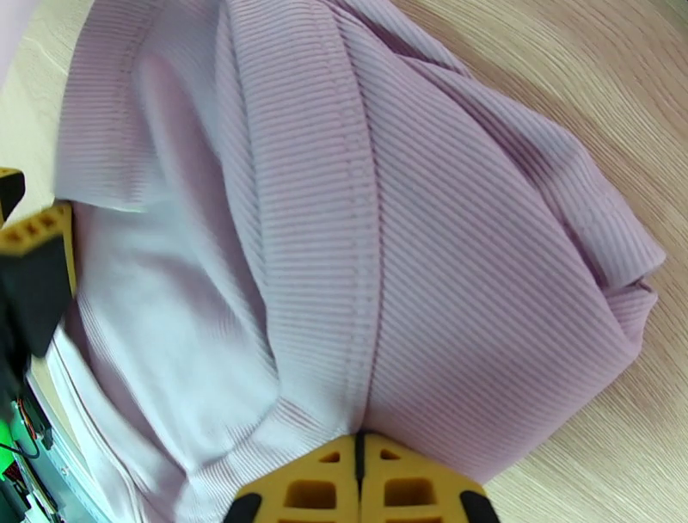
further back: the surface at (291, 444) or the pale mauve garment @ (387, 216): The surface at (291, 444).
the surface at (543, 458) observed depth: 10 cm.
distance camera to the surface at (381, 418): 9 cm.
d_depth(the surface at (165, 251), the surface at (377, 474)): 5 cm.
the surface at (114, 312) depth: 13 cm.
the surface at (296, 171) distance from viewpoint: 8 cm.
